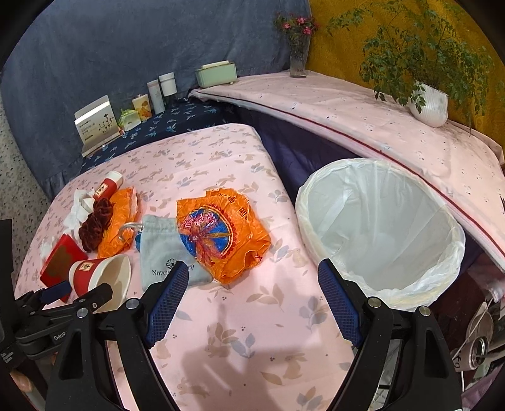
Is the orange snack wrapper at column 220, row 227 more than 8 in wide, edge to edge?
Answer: no
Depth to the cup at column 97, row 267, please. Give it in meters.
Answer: 0.157
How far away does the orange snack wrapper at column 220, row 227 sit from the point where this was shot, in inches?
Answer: 8.6
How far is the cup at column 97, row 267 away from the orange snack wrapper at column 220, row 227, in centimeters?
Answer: 15.3
